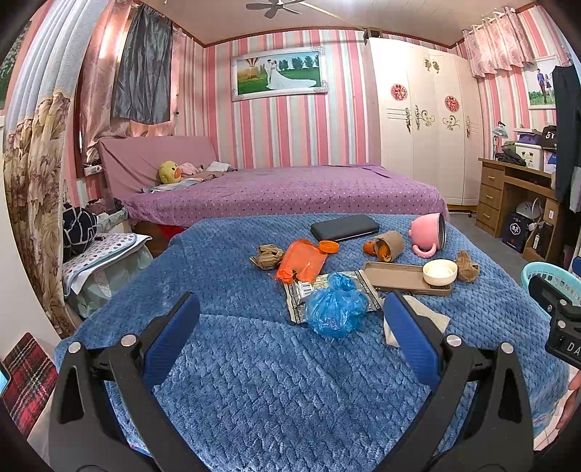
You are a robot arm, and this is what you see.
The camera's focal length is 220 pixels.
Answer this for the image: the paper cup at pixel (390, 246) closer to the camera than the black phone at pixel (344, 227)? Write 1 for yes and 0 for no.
1
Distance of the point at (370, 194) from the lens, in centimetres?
108.1
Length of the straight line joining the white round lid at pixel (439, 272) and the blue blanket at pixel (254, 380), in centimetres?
30.1
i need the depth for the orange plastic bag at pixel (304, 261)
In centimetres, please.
35.9
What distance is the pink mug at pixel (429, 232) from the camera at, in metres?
0.377
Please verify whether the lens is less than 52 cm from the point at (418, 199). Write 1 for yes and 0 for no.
0
